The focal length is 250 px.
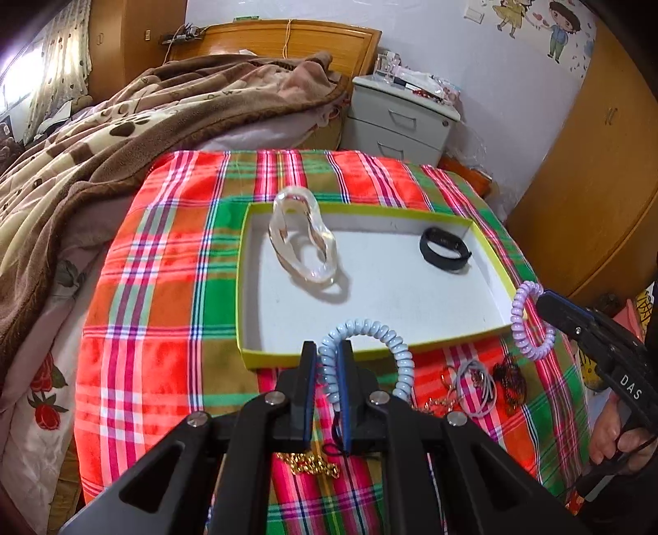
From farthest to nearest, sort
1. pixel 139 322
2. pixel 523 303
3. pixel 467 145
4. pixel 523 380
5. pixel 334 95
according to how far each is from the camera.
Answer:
pixel 467 145
pixel 334 95
pixel 523 380
pixel 139 322
pixel 523 303

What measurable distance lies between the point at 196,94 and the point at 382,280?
972 millimetres

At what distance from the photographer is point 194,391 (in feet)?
0.496

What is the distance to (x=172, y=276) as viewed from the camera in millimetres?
203

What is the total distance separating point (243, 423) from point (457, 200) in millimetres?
433

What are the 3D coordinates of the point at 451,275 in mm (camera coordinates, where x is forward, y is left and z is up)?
(263, -144, 9)

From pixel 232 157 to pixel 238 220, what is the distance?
0.146 metres

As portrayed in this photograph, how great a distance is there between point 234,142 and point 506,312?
0.560 meters

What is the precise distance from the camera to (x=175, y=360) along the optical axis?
16.0cm

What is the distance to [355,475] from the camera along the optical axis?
0.138 m

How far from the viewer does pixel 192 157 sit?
0.306 metres

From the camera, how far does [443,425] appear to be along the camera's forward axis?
6.3cm

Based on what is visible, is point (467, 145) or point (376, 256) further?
point (467, 145)

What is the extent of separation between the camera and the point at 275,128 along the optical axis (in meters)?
0.522

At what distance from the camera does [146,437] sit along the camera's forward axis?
4.74 inches

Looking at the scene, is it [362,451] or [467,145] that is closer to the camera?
[362,451]

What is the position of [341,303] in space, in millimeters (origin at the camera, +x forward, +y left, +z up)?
(215, -14, -17)
